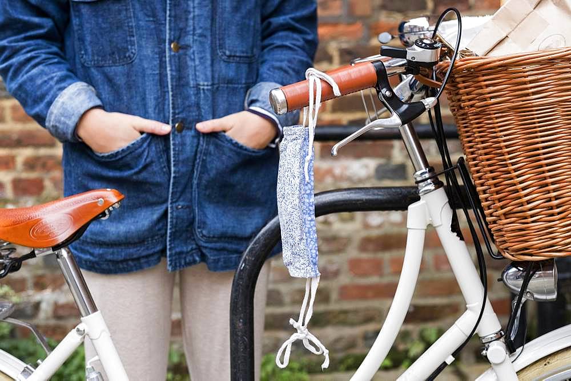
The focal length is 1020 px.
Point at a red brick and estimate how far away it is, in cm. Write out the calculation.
Location: (360, 150)
Endpoints: (320, 150), (392, 148)
Size in pixels = √((392 − 320)² + (150 − 148)²) = 72 px
Physical size ≈ 17.6 cm
Depth = focal length × physical size / size in pixels = 1020 × 17.6 / 72 = 249.3 cm
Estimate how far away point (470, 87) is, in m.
1.329
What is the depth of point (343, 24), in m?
2.389
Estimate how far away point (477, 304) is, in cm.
149.0
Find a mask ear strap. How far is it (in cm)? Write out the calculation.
Location: (315, 107)
Endpoints: (306, 180), (321, 72)
Size in pixels = √((321 − 306)² + (180 − 72)²) = 109 px
Physical size ≈ 14.2 cm
Depth = focal length × physical size / size in pixels = 1020 × 14.2 / 109 = 132.9 cm
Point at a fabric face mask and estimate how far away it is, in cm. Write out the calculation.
Location: (301, 217)
Endpoints: (282, 367), (310, 68)
Size in pixels = √((310 − 282)² + (367 − 68)²) = 300 px
Physical size ≈ 40.1 cm
Depth = focal length × physical size / size in pixels = 1020 × 40.1 / 300 = 136.3 cm
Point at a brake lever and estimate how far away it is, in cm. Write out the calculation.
Location: (391, 105)
Endpoints: (331, 150), (434, 97)
Size in pixels = √((434 − 331)² + (150 − 97)²) = 116 px
Physical size ≈ 15.2 cm
Depth = focal length × physical size / size in pixels = 1020 × 15.2 / 116 = 133.7 cm
